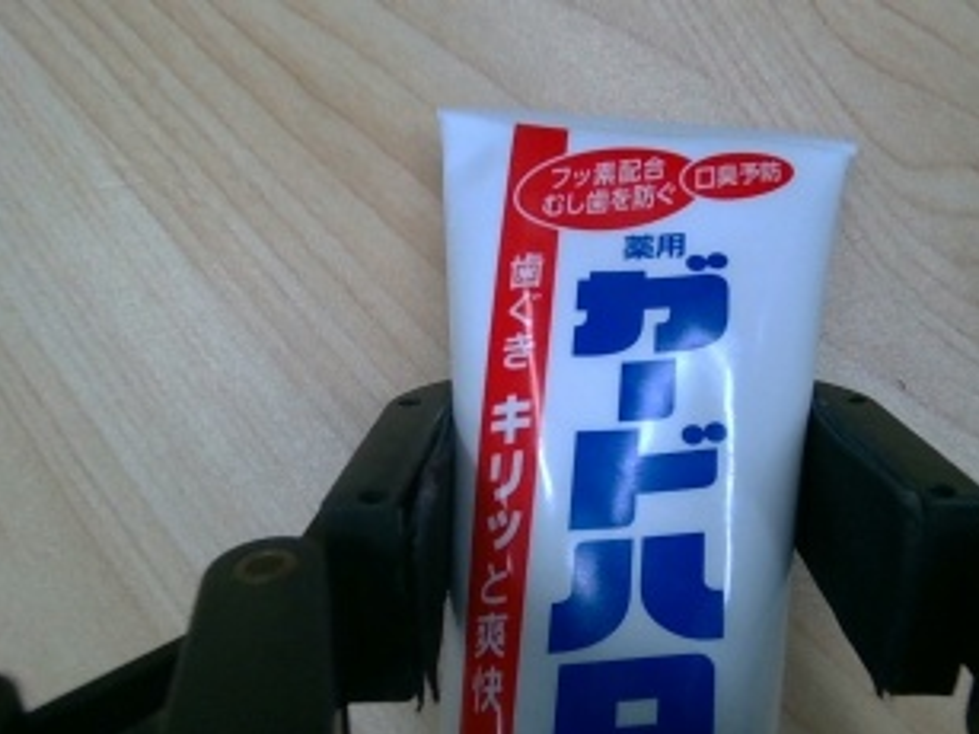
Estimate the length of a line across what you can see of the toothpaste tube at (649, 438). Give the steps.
Real span: about 4.0 cm
Edge pixels: (457, 438), (802, 438)
Apparent span = 802 - 457 = 345 px
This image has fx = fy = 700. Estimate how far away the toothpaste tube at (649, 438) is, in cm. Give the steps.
Distance from the camera = focal length * real span / apparent span = 700 * 4.0 / 345 = 8.1 cm
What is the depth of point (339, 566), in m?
0.07
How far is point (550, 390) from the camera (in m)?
0.08
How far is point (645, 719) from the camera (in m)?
0.07
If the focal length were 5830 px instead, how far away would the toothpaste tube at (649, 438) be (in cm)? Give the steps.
Distance from the camera = focal length * real span / apparent span = 5830 * 4.0 / 345 = 67.6 cm
